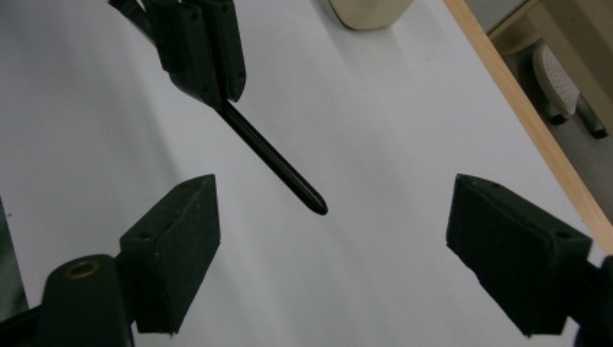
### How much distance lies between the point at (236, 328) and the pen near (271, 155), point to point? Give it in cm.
12.4 cm

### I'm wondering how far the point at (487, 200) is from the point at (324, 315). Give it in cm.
16.9 cm

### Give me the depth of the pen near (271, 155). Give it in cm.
13.3 cm

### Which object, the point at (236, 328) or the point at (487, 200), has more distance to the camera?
the point at (236, 328)

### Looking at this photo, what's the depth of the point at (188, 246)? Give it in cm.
7.8 cm

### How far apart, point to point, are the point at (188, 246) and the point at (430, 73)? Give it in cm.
36.3 cm

